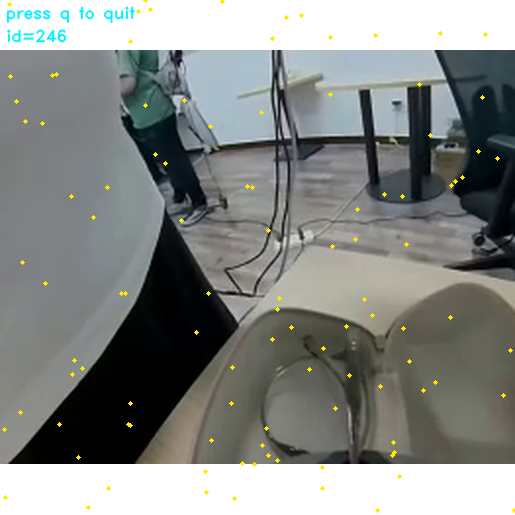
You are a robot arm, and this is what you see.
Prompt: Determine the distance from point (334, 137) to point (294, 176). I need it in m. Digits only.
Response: 0.77

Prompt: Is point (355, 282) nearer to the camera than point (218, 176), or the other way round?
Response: point (355, 282)

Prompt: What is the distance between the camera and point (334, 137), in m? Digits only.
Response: 2.84

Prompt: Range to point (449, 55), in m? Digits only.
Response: 0.70

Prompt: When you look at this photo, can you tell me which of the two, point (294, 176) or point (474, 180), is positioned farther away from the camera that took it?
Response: point (294, 176)

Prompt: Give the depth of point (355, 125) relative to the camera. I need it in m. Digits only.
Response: 2.63

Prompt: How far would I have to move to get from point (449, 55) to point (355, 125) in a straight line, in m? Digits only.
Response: 2.06

